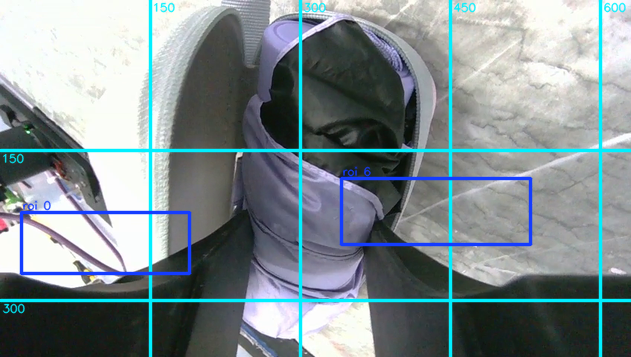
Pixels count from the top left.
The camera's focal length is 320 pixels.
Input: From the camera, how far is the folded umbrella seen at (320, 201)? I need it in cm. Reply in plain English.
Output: The distance between the lens and the folded umbrella seen at (320, 201) is 11.5 centimeters.
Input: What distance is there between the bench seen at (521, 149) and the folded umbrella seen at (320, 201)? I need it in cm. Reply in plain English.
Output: From the bench seen at (521, 149) to the folded umbrella seen at (320, 201) it is 7.5 centimeters.
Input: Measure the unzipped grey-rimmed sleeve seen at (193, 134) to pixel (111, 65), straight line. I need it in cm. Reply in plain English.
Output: A straight line from the unzipped grey-rimmed sleeve seen at (193, 134) to pixel (111, 65) would be 20.0 centimeters long.
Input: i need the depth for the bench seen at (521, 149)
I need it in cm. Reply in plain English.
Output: In this image, the depth of the bench seen at (521, 149) is roughly 11.6 centimeters.
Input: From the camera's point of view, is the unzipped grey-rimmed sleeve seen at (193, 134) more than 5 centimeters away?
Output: Yes.
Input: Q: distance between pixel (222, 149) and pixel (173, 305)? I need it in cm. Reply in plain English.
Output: Pixel (173, 305) lies at a distance from pixel (222, 149) of about 6.8 centimeters.
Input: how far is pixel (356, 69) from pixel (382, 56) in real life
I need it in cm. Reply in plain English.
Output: The distance from pixel (382, 56) to pixel (356, 69) is 1.0 centimeters.
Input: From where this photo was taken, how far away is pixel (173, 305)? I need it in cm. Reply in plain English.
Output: Looking through the camera, pixel (173, 305) is about 6.7 centimeters away.
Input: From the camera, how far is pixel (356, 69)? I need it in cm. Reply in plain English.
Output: Relative to the camera, pixel (356, 69) sits at a depth of 10.4 centimeters.
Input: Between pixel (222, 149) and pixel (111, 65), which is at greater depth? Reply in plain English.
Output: In this photo, of pixel (222, 149) and pixel (111, 65), the more distant one is pixel (111, 65).
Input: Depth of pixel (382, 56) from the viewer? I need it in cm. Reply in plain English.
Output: The camera is separated from pixel (382, 56) by 10.4 centimeters.
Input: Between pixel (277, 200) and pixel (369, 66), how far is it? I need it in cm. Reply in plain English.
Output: Straight-line distance, pixel (369, 66) to pixel (277, 200): 5.7 centimeters.
